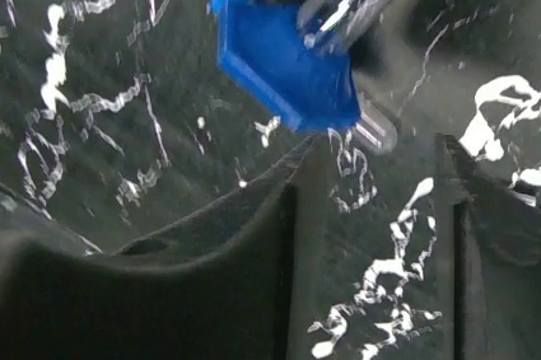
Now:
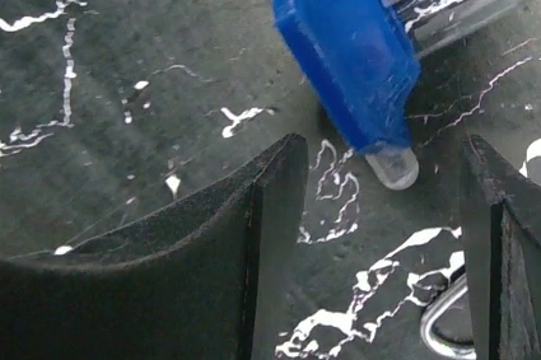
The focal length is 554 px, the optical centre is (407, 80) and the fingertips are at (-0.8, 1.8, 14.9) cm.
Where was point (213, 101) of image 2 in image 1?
[248, 120]
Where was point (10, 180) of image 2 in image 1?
[150, 212]
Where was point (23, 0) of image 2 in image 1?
[115, 84]
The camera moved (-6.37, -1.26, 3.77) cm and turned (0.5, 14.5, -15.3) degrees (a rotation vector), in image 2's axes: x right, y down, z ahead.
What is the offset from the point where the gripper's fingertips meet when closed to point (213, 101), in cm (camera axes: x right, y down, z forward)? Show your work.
In image 1: (248, 120)
Lens distortion: small
Without the rotation = (248, 120) rotated by (-0.5, -14.5, 15.3) degrees = (76, 61)
Parallax in x = 76 - 213 = -137 px
Pixels from centre = 76 - 407 = -331 px
Depth = (focal length · move right - pixels from centre · move ahead) / parallax = (554 · (-6.37) - (-331) · 3.77) / (-137) = (-3528.98 - (-1247.87)) / (-137) = -2281.11 / (-137) = 16.7 cm
Right of the camera = (x - centre x) · depth / focal length = (213 - 407) · 16.7 / 554 = -5.8 cm
Down from the camera = (y - centre y) · depth / focal length = (101 - 80) · 16.7 / 554 = 0.6 cm
From the fingertips = (right, down, depth) - fingertips = (-5.8, 0.6, 16.7) - (-0.8, 1.8, 14.9) = (-5.0, -1.2, 1.8) cm
Between the fingers? no
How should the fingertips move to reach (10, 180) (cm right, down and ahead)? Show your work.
In image 1: (150, 212)
Lens distortion: small
Without the rotation = (150, 212) rotated by (-0.5, -14.5, 15.3) degrees = (-81, 135)
Parallax in x = -81 - 10 = -91 px
Pixels from centre = -81 - 407 = -488 px
Depth = (focal length · move right - pixels from centre · move ahead) / parallax = (554 · (-6.37) - (-488) · 3.77) / (-91) = (-3528.98 - (-1839.76)) / (-91) = -1689.22 / (-91) = 18.6 cm
Right of the camera ≈ -13.5 cm
Down from the camera ≈ 3.4 cm
From the fingertips = (right, down, depth) - fingertips = (-13.5, 3.4, 18.6) - (-0.8, 1.8, 14.9) = (-12.7, 1.6, 3.7) cm
Between the fingers? no
